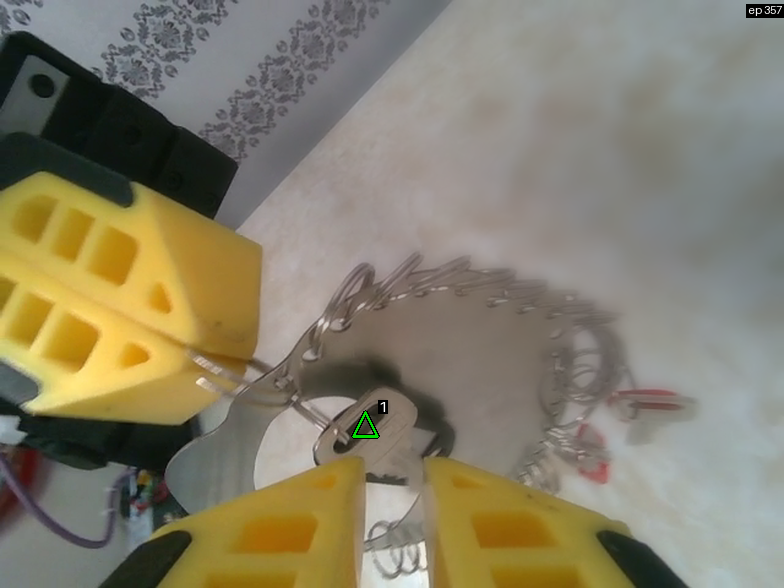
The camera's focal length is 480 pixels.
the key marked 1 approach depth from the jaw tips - 2.8 centimetres
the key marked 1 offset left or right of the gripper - left 0.7 centimetres
